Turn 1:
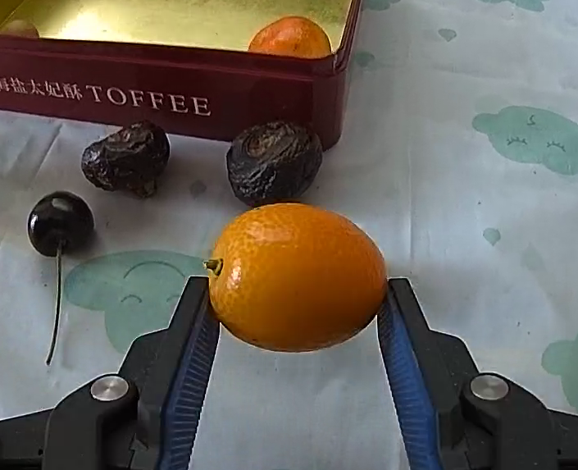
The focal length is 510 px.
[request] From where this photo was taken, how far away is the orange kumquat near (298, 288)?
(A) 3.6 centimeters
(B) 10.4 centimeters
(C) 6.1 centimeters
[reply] B
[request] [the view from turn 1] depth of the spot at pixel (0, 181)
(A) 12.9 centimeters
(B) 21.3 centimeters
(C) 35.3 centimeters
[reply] B
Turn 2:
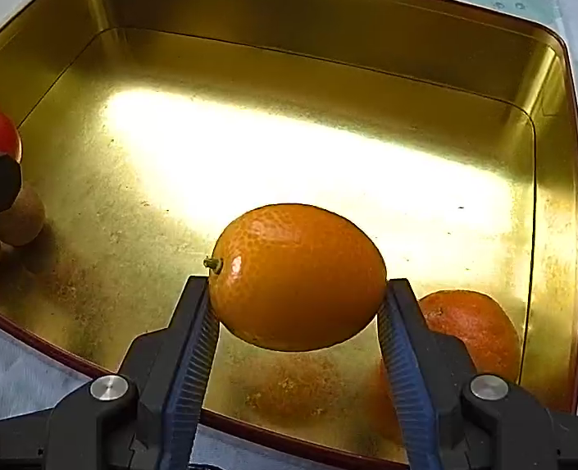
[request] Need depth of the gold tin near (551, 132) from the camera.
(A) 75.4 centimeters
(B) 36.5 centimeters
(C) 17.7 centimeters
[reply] C
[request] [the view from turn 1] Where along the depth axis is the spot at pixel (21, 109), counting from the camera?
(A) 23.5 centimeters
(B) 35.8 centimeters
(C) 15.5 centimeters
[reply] A
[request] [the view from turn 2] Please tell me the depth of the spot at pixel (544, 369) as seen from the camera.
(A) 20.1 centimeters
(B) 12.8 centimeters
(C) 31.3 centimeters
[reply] B
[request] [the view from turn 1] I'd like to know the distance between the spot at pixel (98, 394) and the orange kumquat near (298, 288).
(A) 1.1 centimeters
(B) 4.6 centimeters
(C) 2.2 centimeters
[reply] B
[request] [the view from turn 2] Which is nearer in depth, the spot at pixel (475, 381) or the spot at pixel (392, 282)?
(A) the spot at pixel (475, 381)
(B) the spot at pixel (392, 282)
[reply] A
